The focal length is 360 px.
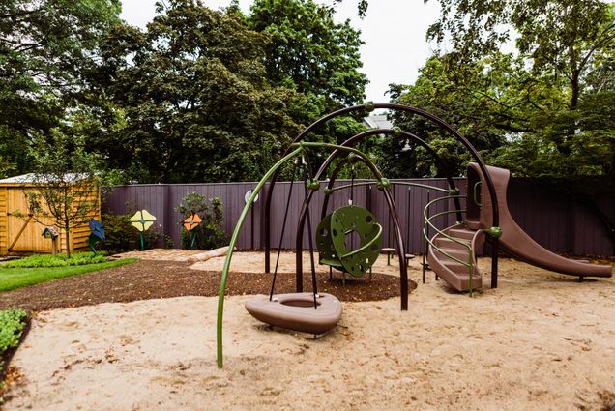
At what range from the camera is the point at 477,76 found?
370 inches

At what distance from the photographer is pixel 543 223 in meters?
8.23

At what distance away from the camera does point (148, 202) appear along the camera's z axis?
10.7 meters

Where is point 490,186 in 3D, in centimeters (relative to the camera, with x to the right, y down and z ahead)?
(271, -29, 530)

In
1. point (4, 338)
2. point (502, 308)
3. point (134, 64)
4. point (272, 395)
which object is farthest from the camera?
point (134, 64)

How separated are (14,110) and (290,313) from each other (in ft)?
57.0

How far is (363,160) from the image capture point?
531 centimetres

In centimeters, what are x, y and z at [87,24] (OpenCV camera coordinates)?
(-901, -741, 1467)

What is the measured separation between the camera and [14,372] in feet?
8.57

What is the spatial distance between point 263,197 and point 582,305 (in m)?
7.27

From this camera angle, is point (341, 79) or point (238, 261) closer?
point (238, 261)

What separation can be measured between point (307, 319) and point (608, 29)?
8978mm

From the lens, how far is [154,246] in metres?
10.5

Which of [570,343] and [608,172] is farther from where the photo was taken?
[608,172]

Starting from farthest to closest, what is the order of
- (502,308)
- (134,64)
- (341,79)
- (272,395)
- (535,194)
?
(341,79) > (134,64) > (535,194) > (502,308) > (272,395)

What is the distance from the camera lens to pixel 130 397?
2326 millimetres

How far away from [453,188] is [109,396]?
6052 mm

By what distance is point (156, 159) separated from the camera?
14.5 meters

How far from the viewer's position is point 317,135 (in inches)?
708

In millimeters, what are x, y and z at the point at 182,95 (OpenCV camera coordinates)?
(-4728, -4162, 13523)

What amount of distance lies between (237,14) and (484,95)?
11918mm

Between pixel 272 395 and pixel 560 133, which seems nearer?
pixel 272 395

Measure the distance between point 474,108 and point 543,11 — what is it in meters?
3.21
